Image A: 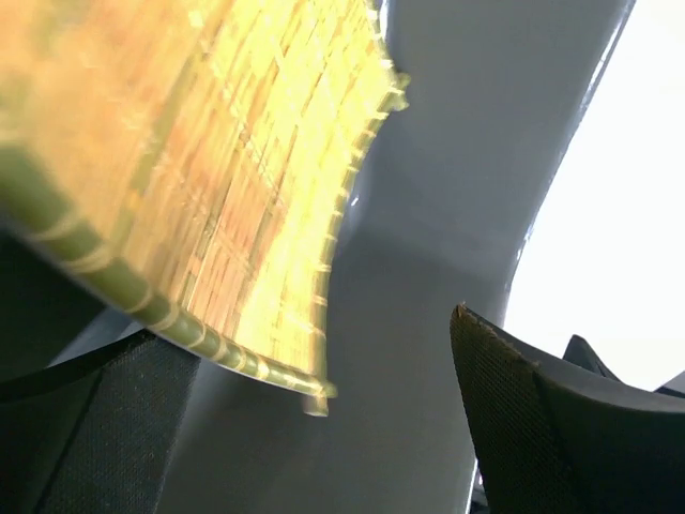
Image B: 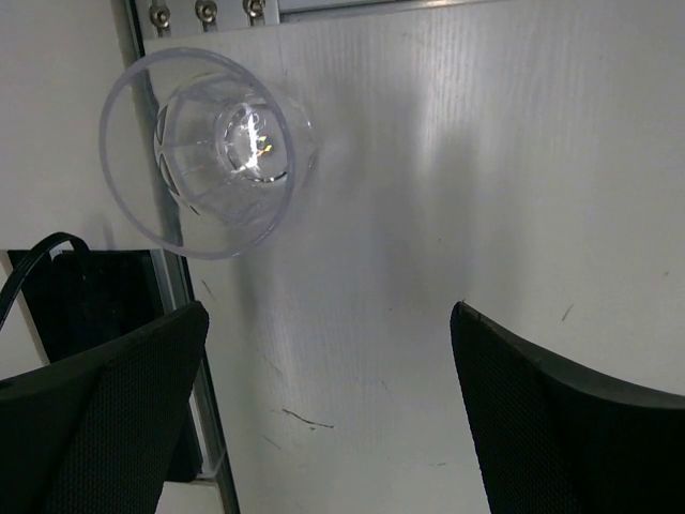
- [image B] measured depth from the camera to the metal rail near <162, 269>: 28.5 cm
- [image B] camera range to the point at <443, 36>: 21.7 cm
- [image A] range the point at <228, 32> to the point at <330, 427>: 18.6 cm
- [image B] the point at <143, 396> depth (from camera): 10.2 cm
